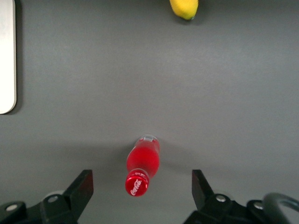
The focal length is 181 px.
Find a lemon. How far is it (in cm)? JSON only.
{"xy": [184, 8], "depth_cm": 33.4}
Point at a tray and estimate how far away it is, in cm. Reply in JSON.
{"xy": [7, 56], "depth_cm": 38.8}
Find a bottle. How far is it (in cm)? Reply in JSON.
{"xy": [141, 164], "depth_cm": 23.5}
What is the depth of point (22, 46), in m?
0.387
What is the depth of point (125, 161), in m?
0.396
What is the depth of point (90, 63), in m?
0.386
